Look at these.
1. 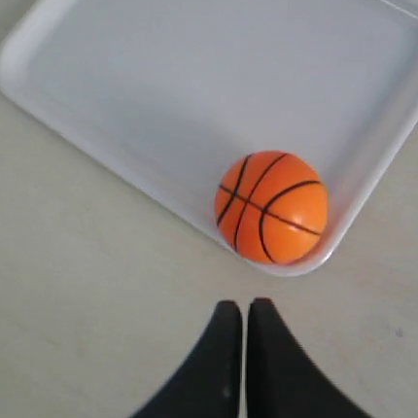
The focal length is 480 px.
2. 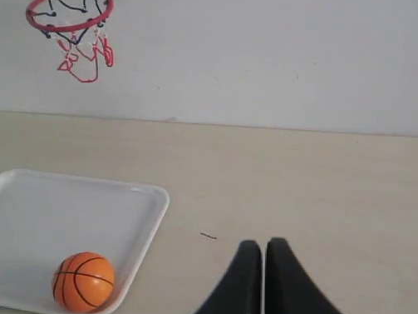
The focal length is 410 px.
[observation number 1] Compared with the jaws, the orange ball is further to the right in the image.
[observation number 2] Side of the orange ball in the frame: left.
